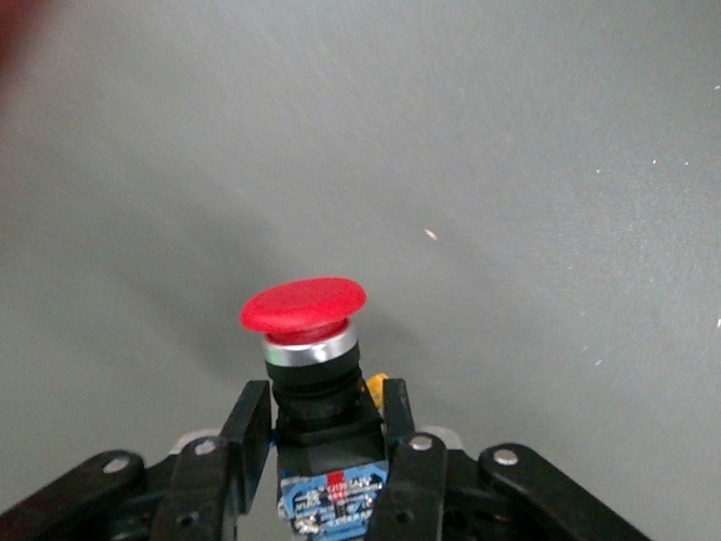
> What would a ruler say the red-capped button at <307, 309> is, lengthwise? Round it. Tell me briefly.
4 cm, roughly.
